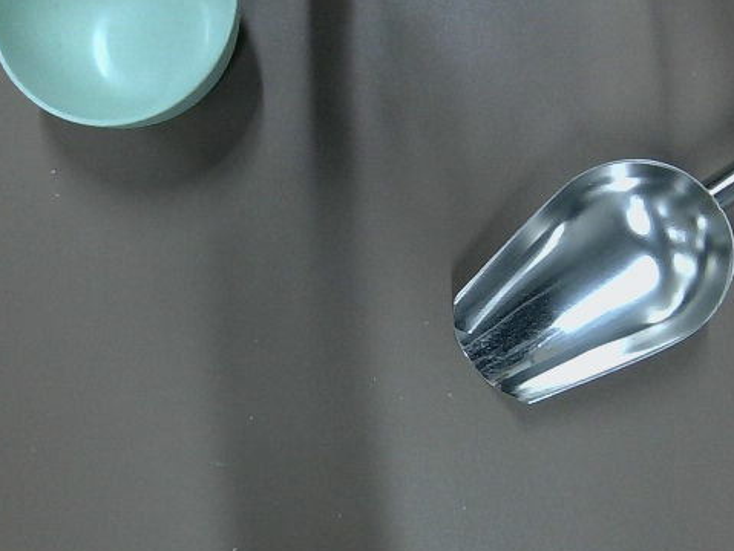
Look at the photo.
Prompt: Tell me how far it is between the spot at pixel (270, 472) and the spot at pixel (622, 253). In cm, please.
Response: 22.8cm

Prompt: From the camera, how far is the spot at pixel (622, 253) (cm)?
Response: 36.4cm

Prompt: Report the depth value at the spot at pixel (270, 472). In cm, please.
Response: 40.2cm

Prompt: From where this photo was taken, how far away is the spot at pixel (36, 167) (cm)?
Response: 42.6cm

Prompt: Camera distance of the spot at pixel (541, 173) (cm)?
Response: 39.7cm

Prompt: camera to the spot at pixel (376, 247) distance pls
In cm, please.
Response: 40.4cm

